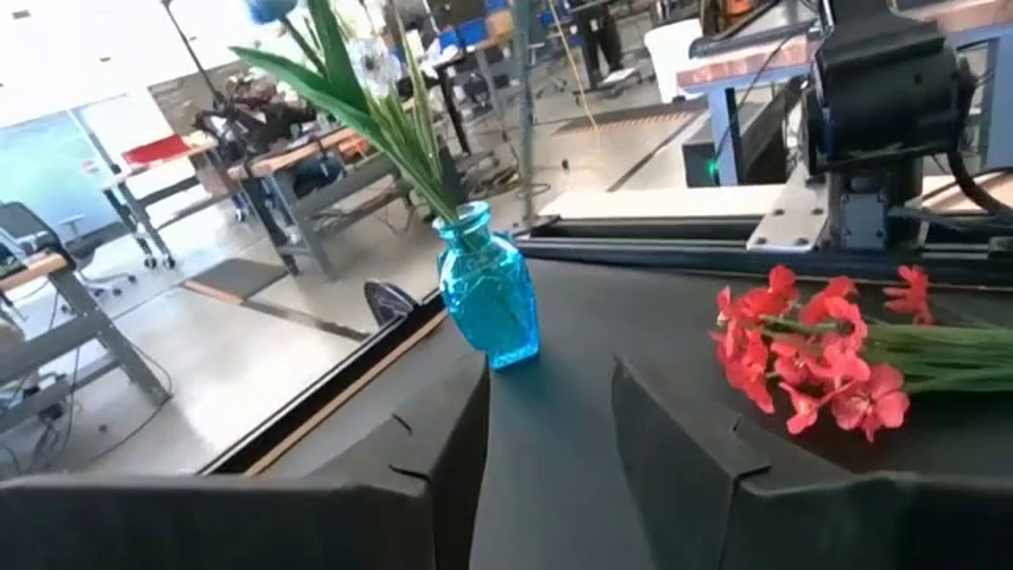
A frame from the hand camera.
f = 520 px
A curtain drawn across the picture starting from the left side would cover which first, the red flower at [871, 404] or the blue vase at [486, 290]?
the blue vase
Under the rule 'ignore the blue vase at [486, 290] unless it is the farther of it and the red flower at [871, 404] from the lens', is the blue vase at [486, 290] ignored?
no
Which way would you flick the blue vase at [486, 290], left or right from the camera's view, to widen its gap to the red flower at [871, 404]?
left
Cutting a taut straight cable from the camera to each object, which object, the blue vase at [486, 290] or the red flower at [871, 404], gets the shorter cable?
the red flower
